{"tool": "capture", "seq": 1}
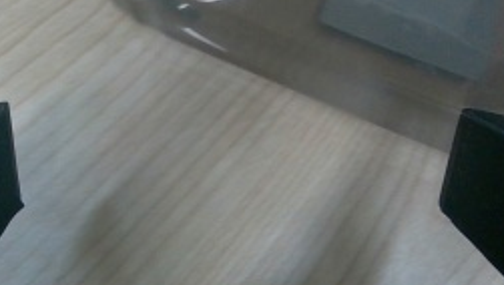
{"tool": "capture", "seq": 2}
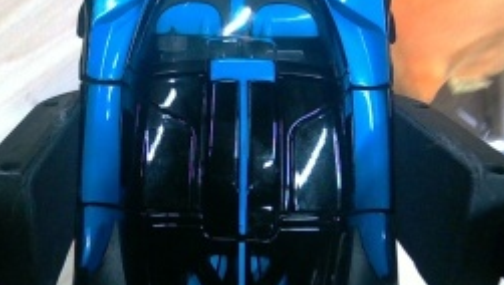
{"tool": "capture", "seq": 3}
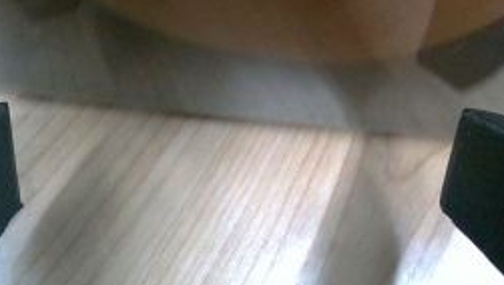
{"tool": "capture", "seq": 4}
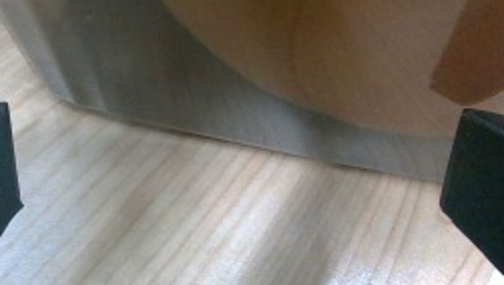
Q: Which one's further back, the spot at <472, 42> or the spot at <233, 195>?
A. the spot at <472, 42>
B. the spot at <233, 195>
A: B. the spot at <233, 195>
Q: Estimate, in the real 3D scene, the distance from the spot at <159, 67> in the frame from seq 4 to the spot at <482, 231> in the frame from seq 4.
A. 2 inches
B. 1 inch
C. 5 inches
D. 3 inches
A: D. 3 inches
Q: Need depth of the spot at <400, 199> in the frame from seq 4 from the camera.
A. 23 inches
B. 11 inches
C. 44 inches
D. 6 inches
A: D. 6 inches
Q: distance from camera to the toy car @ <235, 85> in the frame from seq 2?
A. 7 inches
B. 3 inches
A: B. 3 inches
